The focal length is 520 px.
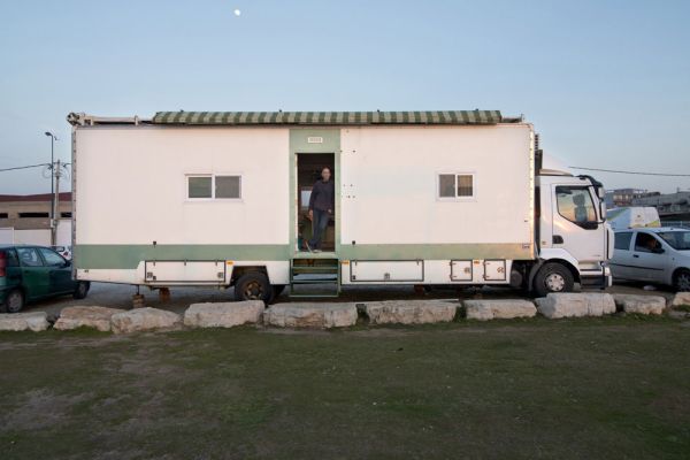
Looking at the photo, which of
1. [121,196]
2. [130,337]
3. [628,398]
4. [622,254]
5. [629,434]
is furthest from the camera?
[622,254]

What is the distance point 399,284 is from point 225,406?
5714 millimetres

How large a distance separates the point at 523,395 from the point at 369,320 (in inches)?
148

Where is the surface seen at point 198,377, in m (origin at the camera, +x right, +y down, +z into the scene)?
(-1.58, 1.60, 5.65)

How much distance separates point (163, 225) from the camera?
32.6 ft

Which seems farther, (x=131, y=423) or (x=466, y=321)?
(x=466, y=321)

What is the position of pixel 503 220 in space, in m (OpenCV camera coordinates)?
(3.03, -0.19, 10.02)

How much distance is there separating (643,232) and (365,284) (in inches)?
341

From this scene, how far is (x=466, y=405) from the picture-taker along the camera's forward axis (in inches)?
183

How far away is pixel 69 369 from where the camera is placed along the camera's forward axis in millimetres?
5992

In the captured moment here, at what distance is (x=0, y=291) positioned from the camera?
34.2 feet

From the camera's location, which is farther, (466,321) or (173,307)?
(173,307)

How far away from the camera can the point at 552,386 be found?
514 centimetres

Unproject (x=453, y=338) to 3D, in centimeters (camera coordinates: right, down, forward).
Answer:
(151, 151, 728)

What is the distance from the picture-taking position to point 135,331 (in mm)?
7992

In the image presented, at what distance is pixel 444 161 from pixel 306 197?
13.1 feet

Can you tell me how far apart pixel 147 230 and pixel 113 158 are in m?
1.53

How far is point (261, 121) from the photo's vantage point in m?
9.81

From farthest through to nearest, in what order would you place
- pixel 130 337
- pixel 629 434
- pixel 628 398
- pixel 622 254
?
pixel 622 254 → pixel 130 337 → pixel 628 398 → pixel 629 434

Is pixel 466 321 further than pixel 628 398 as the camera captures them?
Yes

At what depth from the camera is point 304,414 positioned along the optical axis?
4480 mm

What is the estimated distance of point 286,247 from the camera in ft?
32.6

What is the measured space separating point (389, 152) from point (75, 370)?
21.1 ft
